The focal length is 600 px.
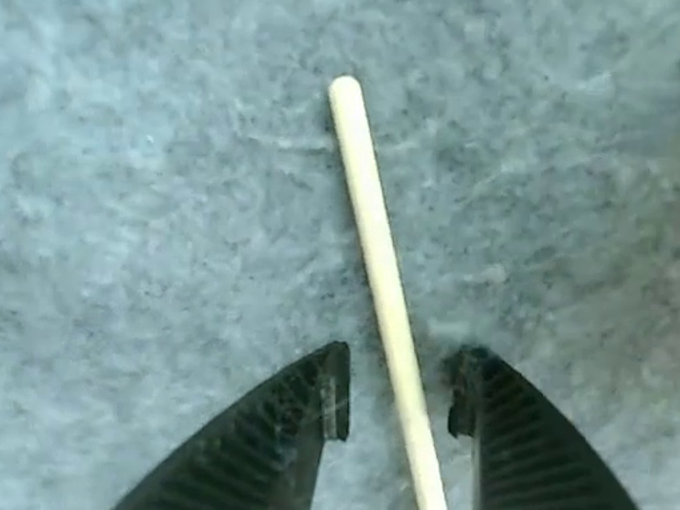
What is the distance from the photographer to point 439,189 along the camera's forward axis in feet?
0.365

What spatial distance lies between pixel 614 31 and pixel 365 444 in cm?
9.3

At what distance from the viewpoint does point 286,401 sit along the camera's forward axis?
0.343ft

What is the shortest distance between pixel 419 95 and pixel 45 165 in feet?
0.221

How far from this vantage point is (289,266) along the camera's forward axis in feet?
0.378

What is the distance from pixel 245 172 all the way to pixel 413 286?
0.038 metres

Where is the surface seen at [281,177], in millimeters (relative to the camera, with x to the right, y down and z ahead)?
(-11, -14, 111)

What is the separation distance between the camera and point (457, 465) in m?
0.126

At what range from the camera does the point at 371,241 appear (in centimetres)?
11.2

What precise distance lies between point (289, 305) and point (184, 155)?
34 millimetres

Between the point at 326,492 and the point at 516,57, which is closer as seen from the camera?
the point at 516,57

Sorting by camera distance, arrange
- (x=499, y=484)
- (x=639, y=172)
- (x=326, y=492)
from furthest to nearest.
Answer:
1. (x=326, y=492)
2. (x=639, y=172)
3. (x=499, y=484)

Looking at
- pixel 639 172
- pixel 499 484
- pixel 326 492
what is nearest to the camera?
pixel 499 484

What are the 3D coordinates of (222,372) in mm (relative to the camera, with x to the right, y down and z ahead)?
(-23, 23, 121)

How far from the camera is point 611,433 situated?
0.123 meters

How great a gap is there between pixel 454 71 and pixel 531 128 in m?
0.018

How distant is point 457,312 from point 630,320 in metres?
0.035

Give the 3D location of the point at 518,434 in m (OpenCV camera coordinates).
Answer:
(0.028, 0.028, 0.094)

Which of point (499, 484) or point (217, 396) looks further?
point (217, 396)

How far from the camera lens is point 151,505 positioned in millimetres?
84

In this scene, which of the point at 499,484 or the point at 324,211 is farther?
the point at 324,211

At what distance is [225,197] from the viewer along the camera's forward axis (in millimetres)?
112

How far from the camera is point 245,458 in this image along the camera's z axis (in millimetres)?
92
